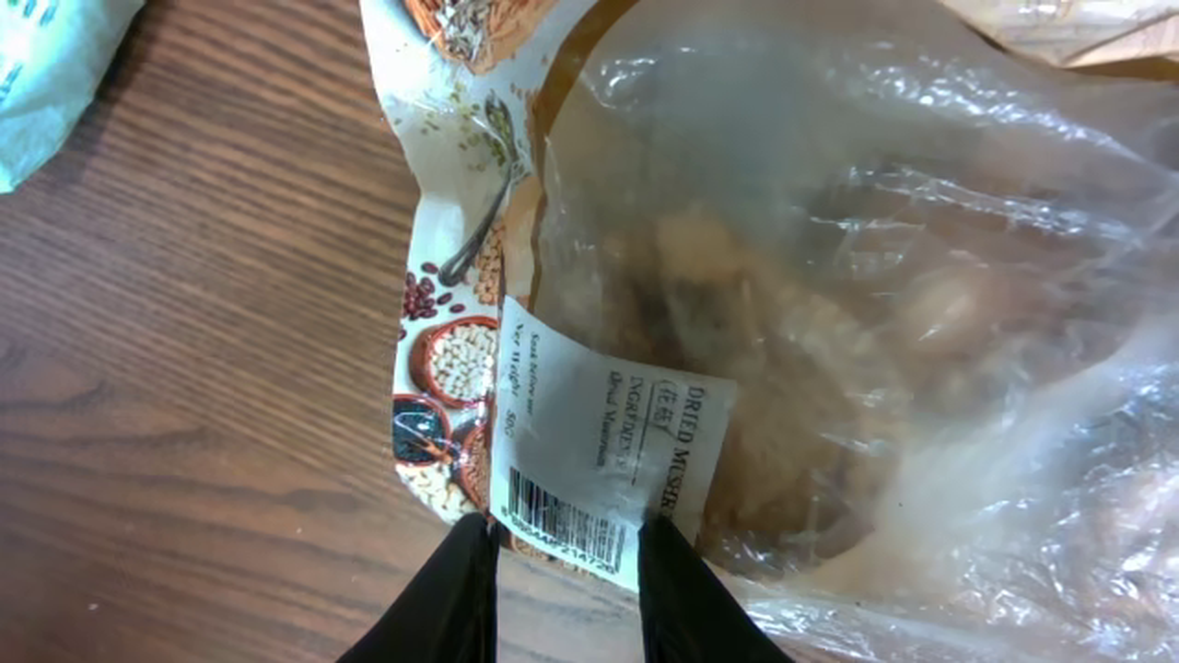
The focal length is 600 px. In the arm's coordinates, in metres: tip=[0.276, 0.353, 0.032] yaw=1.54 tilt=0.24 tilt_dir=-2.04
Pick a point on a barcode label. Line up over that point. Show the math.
Barcode label: at (583, 535)
Spot straight below the gripper: (586, 538)
Error right in the picture: about -0.001 m
Error up in the picture: about 0.001 m
Picture right, in the arm's axes = (cos(yaw), sin(yaw)) = (cos(1.54), sin(1.54)) = (0.031, 1.000)
Picture up, in the arm's axes = (-sin(yaw), cos(yaw)) = (-1.000, 0.031)
Move = error right * picture right + error up * picture up = -0.001 * (0.031, 1.000) + 0.001 * (-1.000, 0.031) = (-0.001, -0.001) m
Goal = tip + move = (0.276, 0.353) + (-0.001, -0.001) = (0.275, 0.352) m
Distance to move = sqrt((-0.001)^2 + (-0.001)^2) = 0.001 m
Lined up to begin with (within 0.02 m)? 0.001 < 0.02, so yes
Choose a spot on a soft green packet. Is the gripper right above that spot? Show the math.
Soft green packet: at (59, 34)
Spot straight below the gripper: (586, 538)
Error right in the picture: about -0.107 m
Error up in the picture: about 0.080 m
Picture right, in the arm's axes = (cos(yaw), sin(yaw)) = (cos(1.54), sin(1.54)) = (0.031, 1.000)
Picture up, in the arm's axes = (-sin(yaw), cos(yaw)) = (-1.000, 0.031)
Move = error right * picture right + error up * picture up = -0.107 * (0.031, 1.000) + 0.080 * (-1.000, 0.031) = (-0.083, -0.105) m
Goal = tip + move = (0.276, 0.353) + (-0.083, -0.105) = (0.193, 0.248) m
Distance to move = sqrt((-0.083)^2 + (-0.105)^2) = 0.134 m
Lined up (within 0.02 m)? 0.134 >= 0.02, so no
